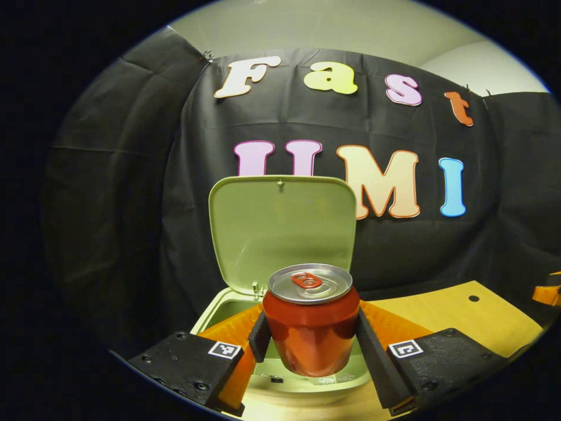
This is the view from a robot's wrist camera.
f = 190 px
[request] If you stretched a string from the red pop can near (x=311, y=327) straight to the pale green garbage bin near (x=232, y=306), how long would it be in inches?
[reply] 8.0 in
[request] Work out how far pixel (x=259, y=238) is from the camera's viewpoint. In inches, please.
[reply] 8.9 in
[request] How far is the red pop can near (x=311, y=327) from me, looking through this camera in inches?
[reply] 3.3 in
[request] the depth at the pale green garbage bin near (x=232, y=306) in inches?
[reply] 9.5 in
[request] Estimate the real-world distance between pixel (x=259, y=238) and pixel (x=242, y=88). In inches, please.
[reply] 28.0 in
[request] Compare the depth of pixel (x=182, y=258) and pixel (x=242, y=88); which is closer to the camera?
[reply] pixel (x=242, y=88)
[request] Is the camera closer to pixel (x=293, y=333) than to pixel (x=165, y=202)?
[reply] yes
